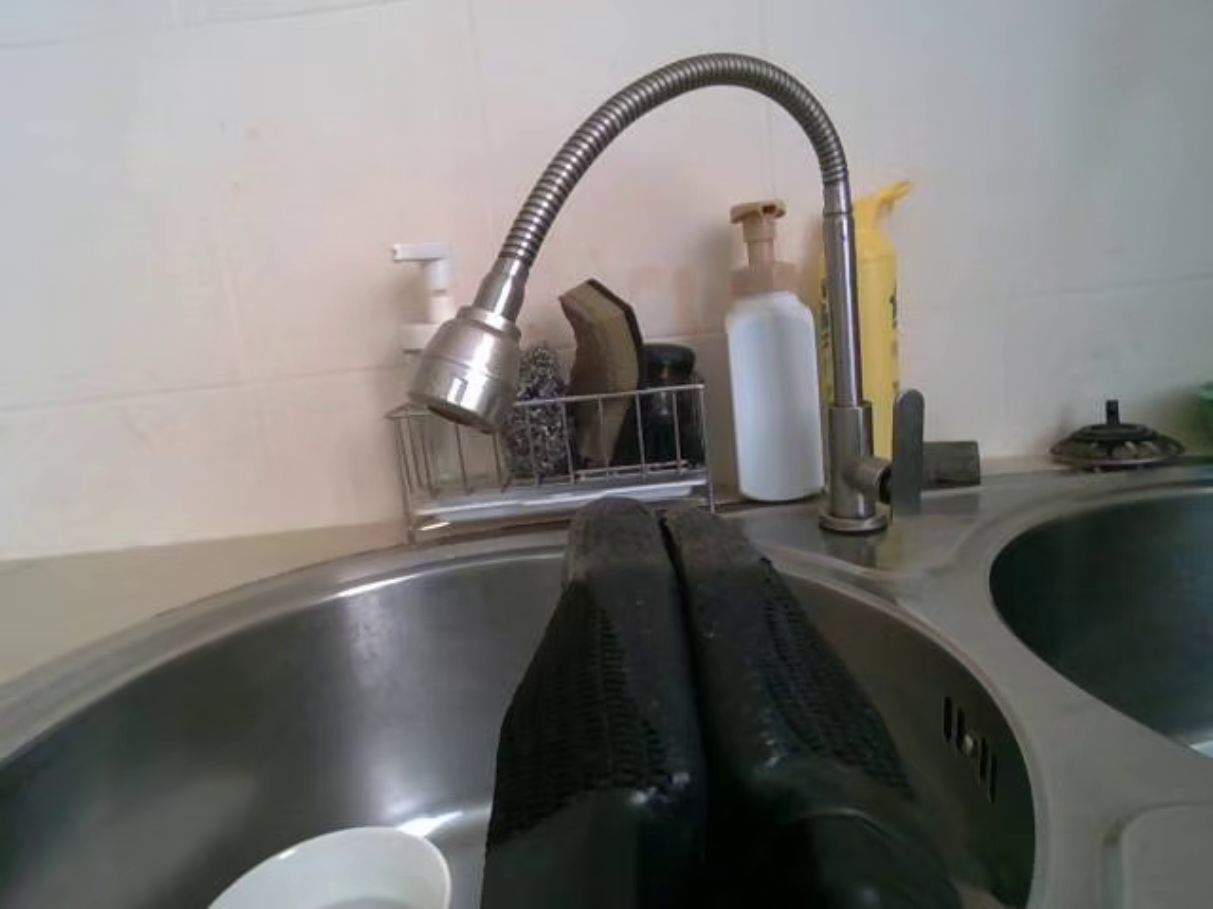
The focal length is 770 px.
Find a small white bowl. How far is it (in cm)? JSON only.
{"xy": [342, 875], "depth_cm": 37.2}
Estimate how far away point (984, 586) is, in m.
0.36
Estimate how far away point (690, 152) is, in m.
0.51
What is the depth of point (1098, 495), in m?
0.46
